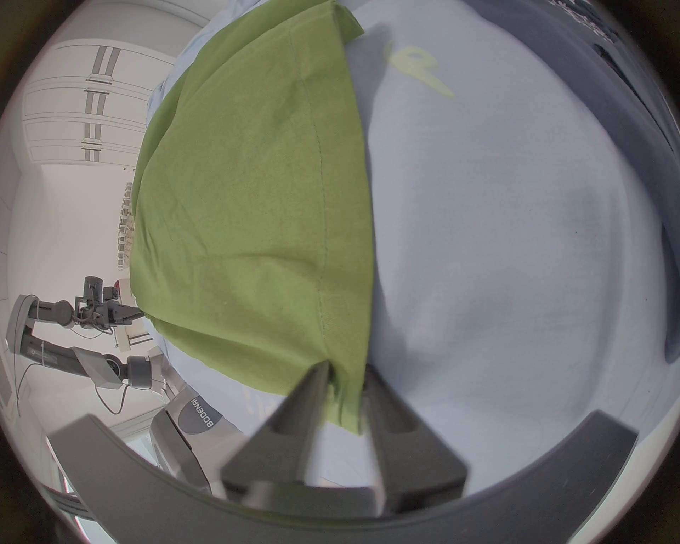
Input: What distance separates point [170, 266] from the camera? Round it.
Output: Maybe 6 inches.
